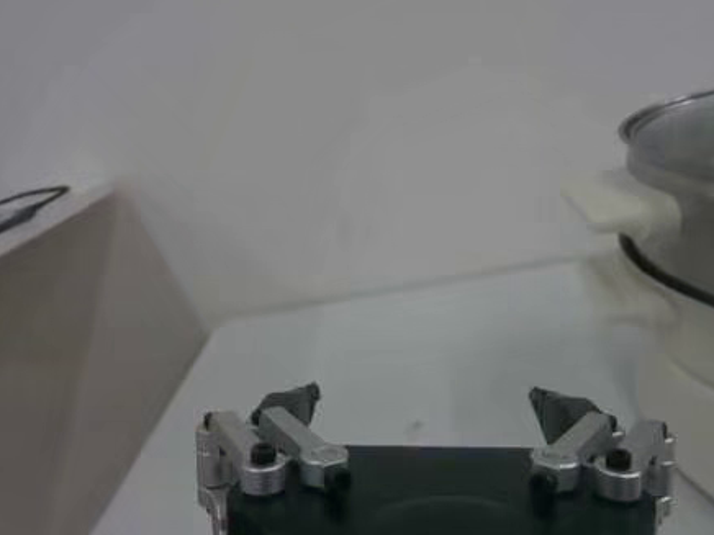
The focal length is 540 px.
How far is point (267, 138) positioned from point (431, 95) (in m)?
0.19

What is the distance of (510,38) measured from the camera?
0.56 meters

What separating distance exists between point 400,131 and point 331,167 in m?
0.09

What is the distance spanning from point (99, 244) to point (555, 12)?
600mm

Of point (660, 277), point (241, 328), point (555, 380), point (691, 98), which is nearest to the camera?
point (660, 277)

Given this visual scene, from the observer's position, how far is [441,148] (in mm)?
614

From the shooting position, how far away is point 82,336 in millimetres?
748

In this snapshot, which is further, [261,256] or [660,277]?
[261,256]

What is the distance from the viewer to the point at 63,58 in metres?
0.62

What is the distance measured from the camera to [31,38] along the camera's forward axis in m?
0.61

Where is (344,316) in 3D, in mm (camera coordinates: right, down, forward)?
(-13, 58, 646)

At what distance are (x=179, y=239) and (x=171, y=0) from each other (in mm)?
269

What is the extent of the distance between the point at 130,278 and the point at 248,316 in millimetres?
156

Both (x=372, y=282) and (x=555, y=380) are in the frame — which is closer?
(x=555, y=380)

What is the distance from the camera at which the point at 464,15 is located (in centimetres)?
55.9

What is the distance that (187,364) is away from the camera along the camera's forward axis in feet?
2.45

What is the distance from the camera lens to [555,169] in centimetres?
61.0

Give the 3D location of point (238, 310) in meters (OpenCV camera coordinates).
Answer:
(-0.151, 0.055, 0.713)

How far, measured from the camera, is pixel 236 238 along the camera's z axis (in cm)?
67.8

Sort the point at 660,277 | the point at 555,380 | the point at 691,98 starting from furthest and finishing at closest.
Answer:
the point at 555,380 → the point at 691,98 → the point at 660,277

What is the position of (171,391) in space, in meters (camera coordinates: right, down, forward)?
(-0.254, 0.171, 0.767)

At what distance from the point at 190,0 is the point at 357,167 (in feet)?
0.81

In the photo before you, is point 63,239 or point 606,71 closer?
point 606,71
